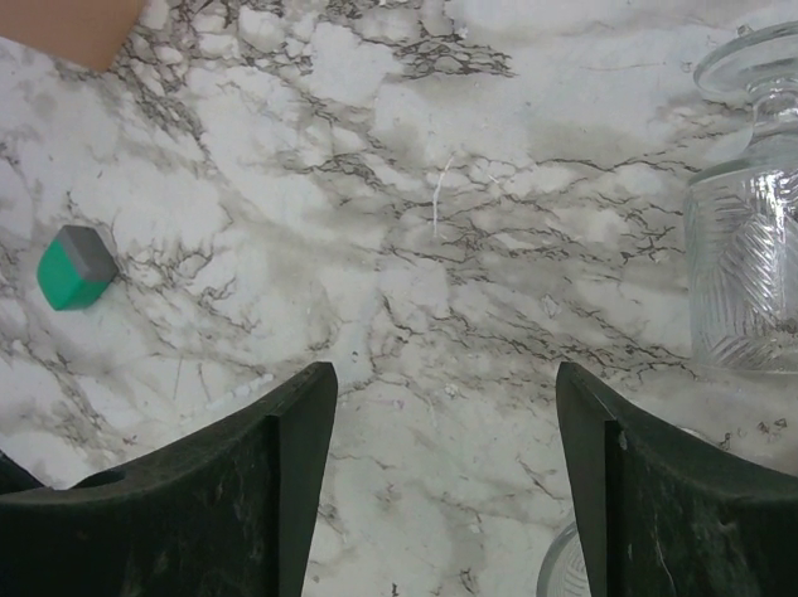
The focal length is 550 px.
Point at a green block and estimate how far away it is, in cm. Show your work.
Pixel: (76, 270)
Opposite edges: (49, 303), (99, 238)
Apparent size = sqrt((99 - 49)^2 + (303 - 238)^2) = 82 px
Actual size: about 5.6 cm
Distance from the camera = focal length * actual size / apparent size = 550 * 5.6 / 82 = 37.6 cm
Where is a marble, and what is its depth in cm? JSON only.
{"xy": [372, 176], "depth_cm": 30.3}
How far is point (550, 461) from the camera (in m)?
0.271
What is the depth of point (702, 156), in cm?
24.2
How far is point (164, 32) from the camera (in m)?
0.357
